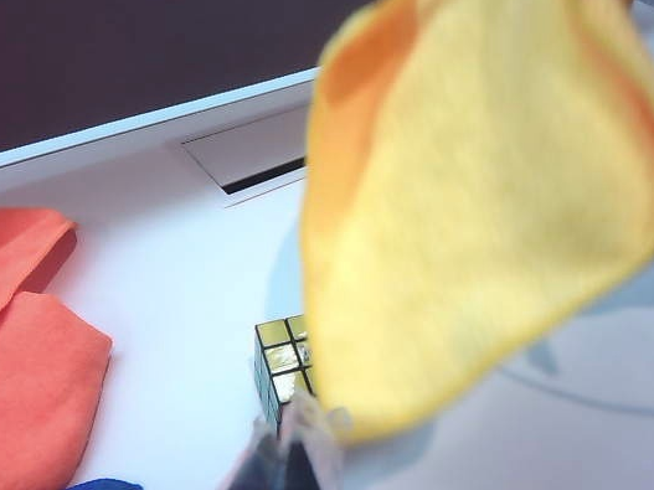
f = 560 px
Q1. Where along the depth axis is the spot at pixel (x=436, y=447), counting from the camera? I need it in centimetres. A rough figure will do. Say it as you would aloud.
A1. Thirty-six centimetres.

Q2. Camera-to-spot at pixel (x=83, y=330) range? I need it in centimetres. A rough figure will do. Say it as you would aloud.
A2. Thirty-six centimetres.

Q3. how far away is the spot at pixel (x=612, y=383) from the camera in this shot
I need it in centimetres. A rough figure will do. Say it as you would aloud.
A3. Forty-one centimetres.

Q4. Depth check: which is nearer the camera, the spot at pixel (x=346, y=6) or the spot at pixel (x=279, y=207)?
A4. The spot at pixel (x=279, y=207).

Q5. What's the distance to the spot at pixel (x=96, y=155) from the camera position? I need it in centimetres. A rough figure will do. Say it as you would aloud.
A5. Fifty-four centimetres.

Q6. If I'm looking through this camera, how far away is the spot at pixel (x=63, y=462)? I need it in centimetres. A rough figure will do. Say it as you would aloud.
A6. Thirty-two centimetres.

